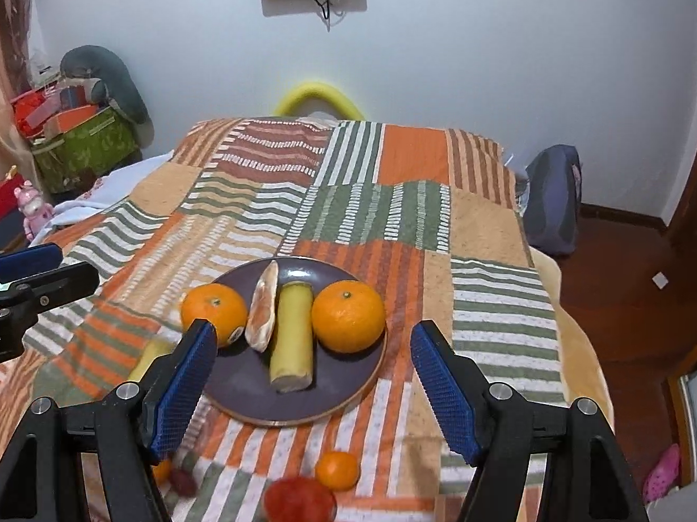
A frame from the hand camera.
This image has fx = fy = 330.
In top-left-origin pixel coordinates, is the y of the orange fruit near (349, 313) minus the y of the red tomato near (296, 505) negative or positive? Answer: Negative
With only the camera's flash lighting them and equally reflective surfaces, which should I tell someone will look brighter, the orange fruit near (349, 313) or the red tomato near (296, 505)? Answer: The red tomato
